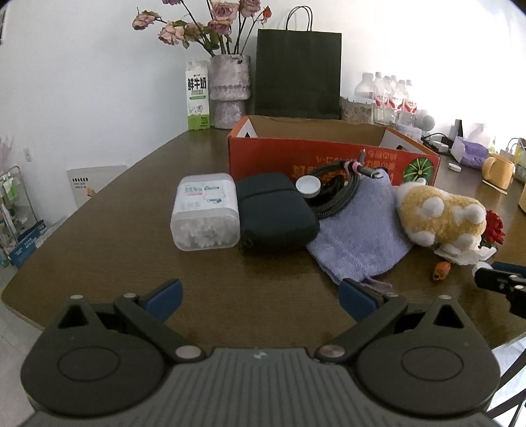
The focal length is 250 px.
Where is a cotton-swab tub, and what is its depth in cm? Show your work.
Pixel: (205, 213)
Endpoints: (171, 215), (238, 209)
Apparent size = sqrt((238 - 171)**2 + (215 - 209)**2) = 67 px
True size ~ 6.1 cm
Depth = focal length * true size / apparent size = 250 * 6.1 / 67 = 22.8 cm
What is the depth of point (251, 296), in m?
0.187
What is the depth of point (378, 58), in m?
0.645
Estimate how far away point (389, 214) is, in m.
0.227
